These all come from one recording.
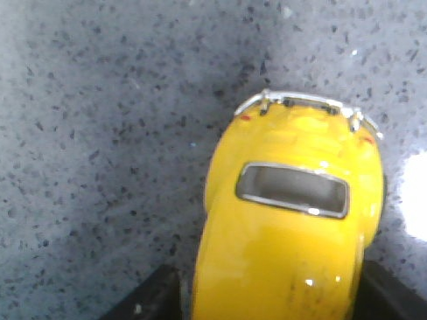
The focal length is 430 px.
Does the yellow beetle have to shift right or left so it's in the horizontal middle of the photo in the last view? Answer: Left
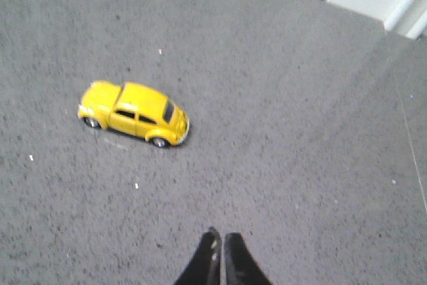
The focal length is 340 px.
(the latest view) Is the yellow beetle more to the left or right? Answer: Left
